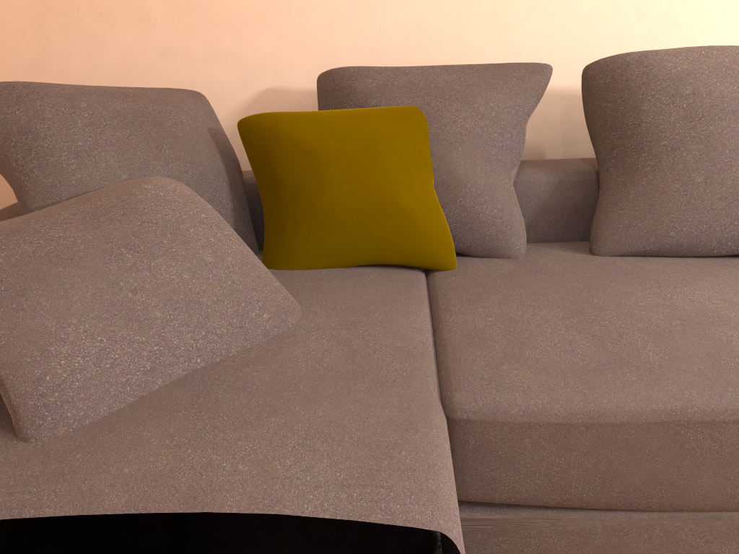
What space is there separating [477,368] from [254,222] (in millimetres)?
1073

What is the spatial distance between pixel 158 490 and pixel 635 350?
3.01 ft

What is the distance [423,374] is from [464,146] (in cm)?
87

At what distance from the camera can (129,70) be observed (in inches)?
93.8

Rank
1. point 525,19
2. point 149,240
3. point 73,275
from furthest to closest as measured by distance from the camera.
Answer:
point 525,19, point 149,240, point 73,275

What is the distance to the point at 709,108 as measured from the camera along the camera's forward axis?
1734 millimetres

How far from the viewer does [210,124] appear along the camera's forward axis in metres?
2.03

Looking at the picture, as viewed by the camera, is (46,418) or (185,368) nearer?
(46,418)

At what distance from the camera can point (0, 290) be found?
1.12 metres

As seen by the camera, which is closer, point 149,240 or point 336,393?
point 336,393

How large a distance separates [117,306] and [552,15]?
183 centimetres

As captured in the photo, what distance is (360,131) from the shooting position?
5.96 ft

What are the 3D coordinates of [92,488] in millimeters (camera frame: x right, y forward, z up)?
(-395, 914, -303)

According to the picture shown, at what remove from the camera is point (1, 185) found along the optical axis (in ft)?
8.40

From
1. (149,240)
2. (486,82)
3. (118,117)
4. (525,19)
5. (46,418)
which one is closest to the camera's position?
(46,418)

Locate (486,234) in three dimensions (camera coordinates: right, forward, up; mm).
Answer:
(341, 1872, 124)

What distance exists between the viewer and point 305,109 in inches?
94.7

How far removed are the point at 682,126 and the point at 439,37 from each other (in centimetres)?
93

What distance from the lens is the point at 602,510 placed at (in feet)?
4.07

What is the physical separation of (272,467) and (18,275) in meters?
0.60

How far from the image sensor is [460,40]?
2.30m

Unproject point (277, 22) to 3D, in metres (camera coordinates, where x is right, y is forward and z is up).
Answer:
(-0.33, 2.30, 0.92)

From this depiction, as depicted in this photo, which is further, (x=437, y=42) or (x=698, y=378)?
(x=437, y=42)
